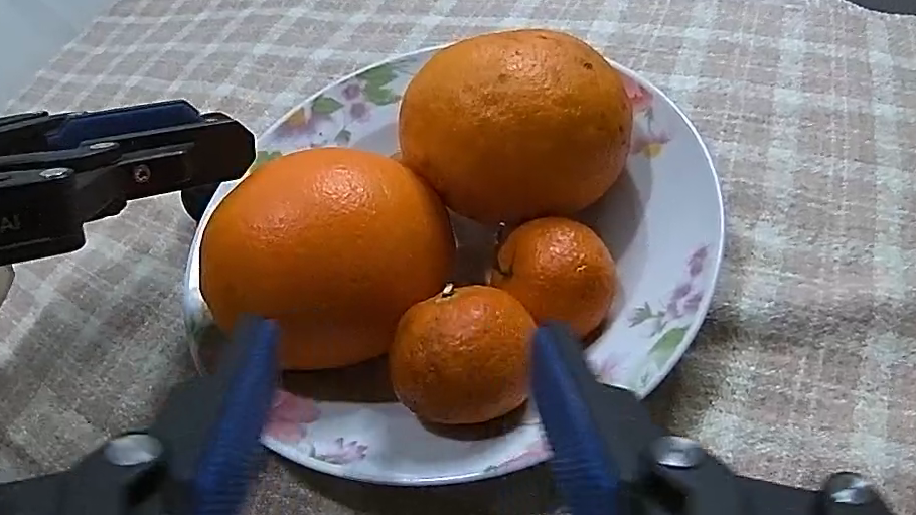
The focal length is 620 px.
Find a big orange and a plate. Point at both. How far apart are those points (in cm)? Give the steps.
Big orange: at (513, 123), depth ≈ 16.6 cm
Plate: at (334, 421), depth ≈ 16.3 cm
Difference in the image plane ≈ 9.6 cm
Depth difference = 16.6 - 16.3 = 0.3 cm
Straight-line distance = √(difference in the image plane² + depth difference²) = √(9.6² + 0.3²) = 9.6 cm
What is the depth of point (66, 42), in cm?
51.8
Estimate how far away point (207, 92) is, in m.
0.357
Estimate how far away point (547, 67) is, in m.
0.171
